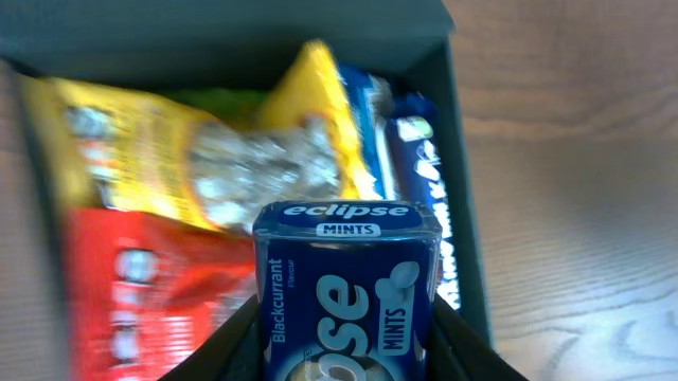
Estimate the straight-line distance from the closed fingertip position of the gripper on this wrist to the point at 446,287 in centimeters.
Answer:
11.5

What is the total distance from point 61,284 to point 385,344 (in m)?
0.136

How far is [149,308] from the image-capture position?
0.471 feet

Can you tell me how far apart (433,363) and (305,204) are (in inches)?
1.77

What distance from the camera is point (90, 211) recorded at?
0.485 ft

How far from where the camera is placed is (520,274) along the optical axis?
297 millimetres

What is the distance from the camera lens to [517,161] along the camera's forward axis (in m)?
0.297

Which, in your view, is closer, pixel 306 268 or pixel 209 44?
pixel 306 268

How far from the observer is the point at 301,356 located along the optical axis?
0.073 m

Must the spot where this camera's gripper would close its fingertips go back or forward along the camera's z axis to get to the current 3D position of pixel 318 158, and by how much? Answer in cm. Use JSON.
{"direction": "forward", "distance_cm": 8.2}

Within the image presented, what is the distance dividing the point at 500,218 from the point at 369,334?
0.834 feet

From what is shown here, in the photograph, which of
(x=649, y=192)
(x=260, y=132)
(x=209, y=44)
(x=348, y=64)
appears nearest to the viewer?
(x=209, y=44)

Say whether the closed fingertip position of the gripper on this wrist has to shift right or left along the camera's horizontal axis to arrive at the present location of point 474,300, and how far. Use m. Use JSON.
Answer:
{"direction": "right", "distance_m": 0.077}

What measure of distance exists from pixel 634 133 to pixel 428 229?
0.394 metres

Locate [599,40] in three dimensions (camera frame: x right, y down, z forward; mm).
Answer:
(249, -145, 329)

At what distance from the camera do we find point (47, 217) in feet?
0.444

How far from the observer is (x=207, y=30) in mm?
144

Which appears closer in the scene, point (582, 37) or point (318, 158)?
point (318, 158)

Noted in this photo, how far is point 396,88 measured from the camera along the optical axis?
215 mm

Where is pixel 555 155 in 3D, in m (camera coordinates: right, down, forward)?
(0.194, -0.032, 0.310)

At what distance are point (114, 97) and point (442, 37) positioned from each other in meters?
0.163

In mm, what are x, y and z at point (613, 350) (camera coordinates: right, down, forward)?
(266, 157, 333)

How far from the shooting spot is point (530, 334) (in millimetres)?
301

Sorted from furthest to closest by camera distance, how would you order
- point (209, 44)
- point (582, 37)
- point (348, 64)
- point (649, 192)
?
point (649, 192) → point (582, 37) → point (348, 64) → point (209, 44)

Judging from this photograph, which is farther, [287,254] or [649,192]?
[649,192]

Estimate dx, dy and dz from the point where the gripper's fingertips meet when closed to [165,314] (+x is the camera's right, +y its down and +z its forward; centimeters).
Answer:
(-7.2, 1.8, 4.7)

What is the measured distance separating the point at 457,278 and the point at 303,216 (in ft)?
0.494
